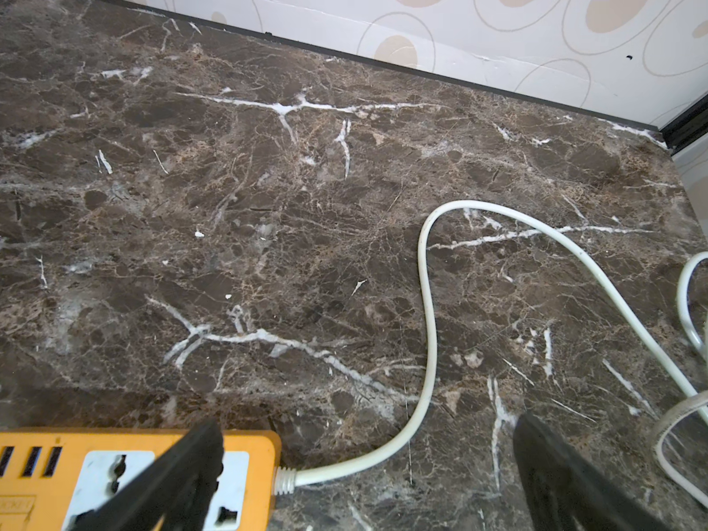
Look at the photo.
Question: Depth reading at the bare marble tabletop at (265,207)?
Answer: 26.6 centimetres

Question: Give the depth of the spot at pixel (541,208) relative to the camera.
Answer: 30.8 centimetres

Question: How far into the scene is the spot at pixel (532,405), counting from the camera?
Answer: 23.3 centimetres

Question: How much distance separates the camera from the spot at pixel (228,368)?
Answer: 21.6 centimetres

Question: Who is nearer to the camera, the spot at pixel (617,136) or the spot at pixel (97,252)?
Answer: the spot at pixel (97,252)

